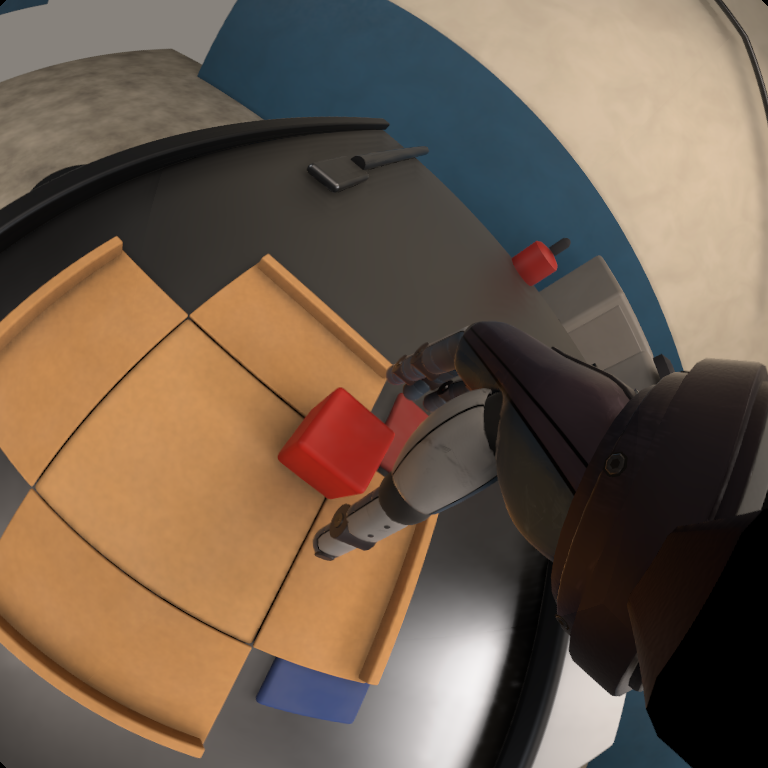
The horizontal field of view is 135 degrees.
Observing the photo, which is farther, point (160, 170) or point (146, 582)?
point (160, 170)

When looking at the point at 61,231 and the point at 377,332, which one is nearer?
the point at 61,231

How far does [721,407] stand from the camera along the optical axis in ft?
0.081

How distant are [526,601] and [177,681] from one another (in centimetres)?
38.0

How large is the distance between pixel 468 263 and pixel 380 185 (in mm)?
223

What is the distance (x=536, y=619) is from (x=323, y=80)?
286.5cm

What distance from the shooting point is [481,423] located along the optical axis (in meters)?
0.074

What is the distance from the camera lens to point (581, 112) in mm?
1257

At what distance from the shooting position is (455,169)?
1840 millimetres

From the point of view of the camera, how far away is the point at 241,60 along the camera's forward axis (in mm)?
1502

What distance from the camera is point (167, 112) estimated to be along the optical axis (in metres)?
1.292

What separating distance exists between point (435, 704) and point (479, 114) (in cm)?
247.6

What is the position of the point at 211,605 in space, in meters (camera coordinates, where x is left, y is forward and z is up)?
(0.101, 0.140, -0.129)

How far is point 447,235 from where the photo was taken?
0.583m

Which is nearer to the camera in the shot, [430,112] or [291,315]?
[291,315]

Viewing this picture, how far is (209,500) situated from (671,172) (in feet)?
8.906

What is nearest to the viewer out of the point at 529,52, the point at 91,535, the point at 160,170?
the point at 91,535

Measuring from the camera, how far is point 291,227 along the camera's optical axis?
0.319 m

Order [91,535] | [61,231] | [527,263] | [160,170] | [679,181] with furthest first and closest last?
1. [679,181]
2. [527,263]
3. [160,170]
4. [61,231]
5. [91,535]

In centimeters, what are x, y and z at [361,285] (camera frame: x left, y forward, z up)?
(2.5, 35.1, 11.0)

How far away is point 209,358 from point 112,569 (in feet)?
0.499

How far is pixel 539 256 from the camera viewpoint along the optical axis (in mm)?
752

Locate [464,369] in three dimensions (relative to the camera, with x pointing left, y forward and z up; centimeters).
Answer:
(-2.5, 10.0, 0.5)
